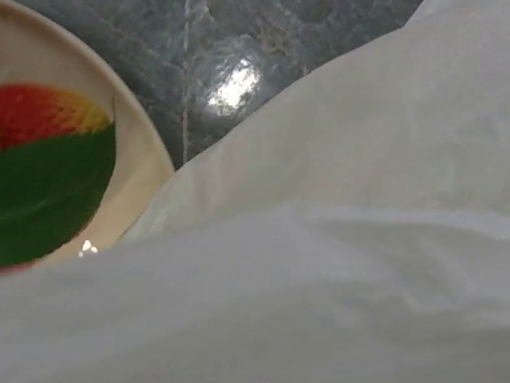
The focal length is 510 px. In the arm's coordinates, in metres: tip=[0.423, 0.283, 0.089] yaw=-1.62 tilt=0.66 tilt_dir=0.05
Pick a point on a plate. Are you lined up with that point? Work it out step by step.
Plate: pixel (25, 48)
Spot straight below the gripper: (334, 294)
Error right in the image: about -0.122 m
Error up in the image: about 0.095 m
Image right, in the arm's axes = (cos(yaw), sin(yaw)) = (cos(-1.62), sin(-1.62)) = (-0.049, -0.999)
Image up, in the arm's axes = (-sin(yaw), cos(yaw)) = (0.999, -0.049)
Move = error right * image right + error up * image up = -0.122 * (-0.049, -0.999) + 0.095 * (0.999, -0.049) = (0.101, 0.117) m
Goal = tip + move = (0.423, 0.283) + (0.101, 0.117) = (0.524, 0.400) m
Length of the move = sqrt(0.101^2 + 0.117^2) = 0.155 m
Lined up (within 0.02 m)? 0.155 >= 0.02, so no
